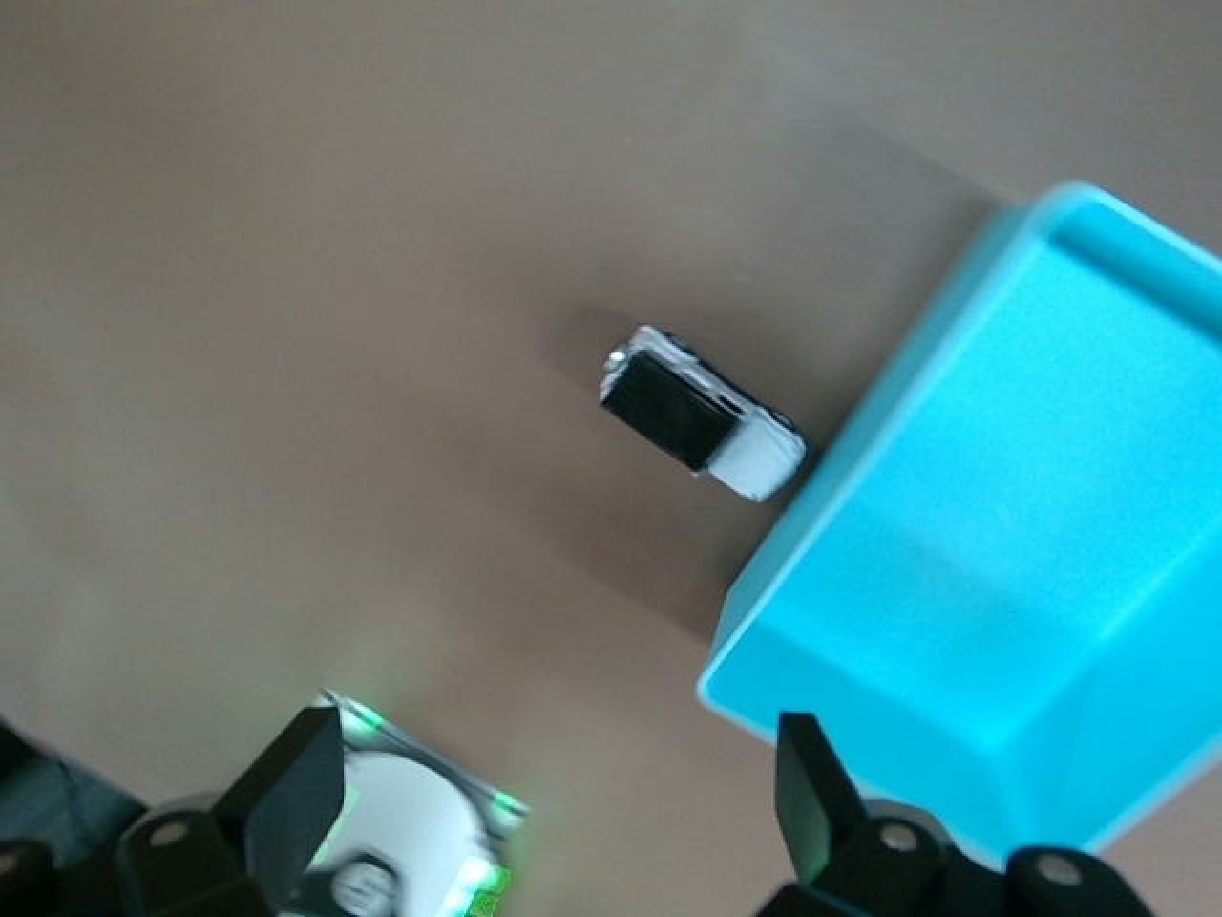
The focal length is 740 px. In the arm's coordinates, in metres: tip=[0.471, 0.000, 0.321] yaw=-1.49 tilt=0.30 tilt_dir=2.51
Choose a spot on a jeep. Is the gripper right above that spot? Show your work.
Jeep: at (699, 417)
Spot straight below the gripper: (685, 410)
Error right in the picture ~ 0.008 m
Error up in the picture ~ -0.004 m
Picture right, in the arm's axes = (cos(yaw), sin(yaw)) = (cos(-1.49), sin(-1.49)) = (0.081, -0.997)
Picture up, in the arm's axes = (-sin(yaw), cos(yaw)) = (0.997, 0.081)
Move = error right * picture right + error up * picture up = 0.008 * (0.081, -0.997) + (-0.004) * (0.997, 0.081) = (-0.003, -0.008) m
New position = tip + move = (0.471, 0.000) + (-0.003, -0.008) = (0.468, -0.008) m
Distance to move = sqrt((-0.003)**2 + (-0.008)**2) = 0.009 m
Lined up (within 0.02 m)? 0.009 < 0.02, so yes
